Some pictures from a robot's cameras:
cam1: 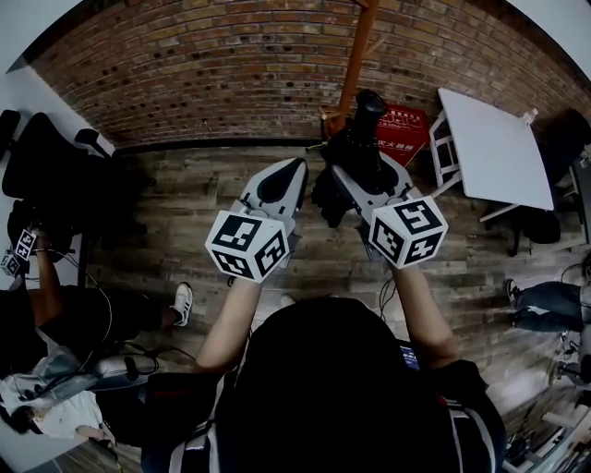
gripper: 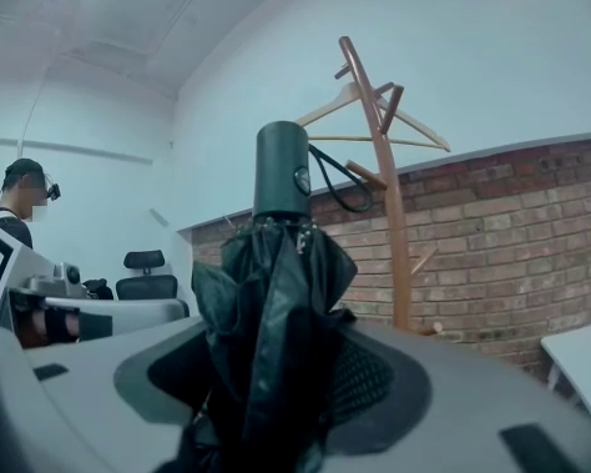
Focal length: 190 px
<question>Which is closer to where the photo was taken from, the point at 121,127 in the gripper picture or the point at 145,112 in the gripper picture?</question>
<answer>The point at 121,127 in the gripper picture is in front.</answer>
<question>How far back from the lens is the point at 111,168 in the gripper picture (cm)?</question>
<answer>115.0 cm.</answer>
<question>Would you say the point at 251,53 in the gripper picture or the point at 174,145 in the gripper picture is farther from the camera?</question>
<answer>The point at 174,145 in the gripper picture is further.</answer>
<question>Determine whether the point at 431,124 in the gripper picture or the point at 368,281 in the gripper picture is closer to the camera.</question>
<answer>The point at 431,124 in the gripper picture, I think.</answer>
